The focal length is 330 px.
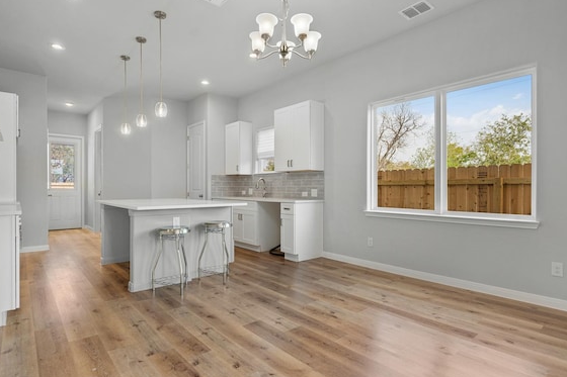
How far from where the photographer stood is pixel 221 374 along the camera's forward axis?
1.85 meters

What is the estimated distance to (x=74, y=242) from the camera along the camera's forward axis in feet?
20.4

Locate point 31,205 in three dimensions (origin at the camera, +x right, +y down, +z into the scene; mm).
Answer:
(-4095, 281, 5318)

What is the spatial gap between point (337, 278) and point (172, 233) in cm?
189

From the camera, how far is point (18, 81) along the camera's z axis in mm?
5163

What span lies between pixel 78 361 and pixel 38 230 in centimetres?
440

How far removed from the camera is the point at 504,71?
125 inches

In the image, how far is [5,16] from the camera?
351 cm

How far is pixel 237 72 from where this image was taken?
208 inches

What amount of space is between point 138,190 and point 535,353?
6.54m

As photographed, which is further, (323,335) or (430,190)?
(430,190)

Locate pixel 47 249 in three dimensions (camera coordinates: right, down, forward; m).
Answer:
(-3.92, 1.01, 5.41)

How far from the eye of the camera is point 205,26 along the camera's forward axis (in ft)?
12.5

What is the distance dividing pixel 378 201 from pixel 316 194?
3.32 feet

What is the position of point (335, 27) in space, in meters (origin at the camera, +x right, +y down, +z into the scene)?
(0.59, -1.83, 3.82)

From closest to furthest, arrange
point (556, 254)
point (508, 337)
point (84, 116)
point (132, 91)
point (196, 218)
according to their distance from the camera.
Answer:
point (508, 337) → point (556, 254) → point (196, 218) → point (132, 91) → point (84, 116)

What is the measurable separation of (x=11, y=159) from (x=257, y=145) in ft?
12.0

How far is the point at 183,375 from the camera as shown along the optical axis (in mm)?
1835

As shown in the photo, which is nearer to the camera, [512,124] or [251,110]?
[512,124]

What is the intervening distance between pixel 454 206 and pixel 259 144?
11.9 ft

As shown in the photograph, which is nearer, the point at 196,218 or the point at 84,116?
the point at 196,218

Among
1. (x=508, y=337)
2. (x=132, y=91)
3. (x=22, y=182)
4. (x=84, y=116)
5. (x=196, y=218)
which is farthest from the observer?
(x=84, y=116)

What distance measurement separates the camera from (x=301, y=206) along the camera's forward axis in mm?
4659
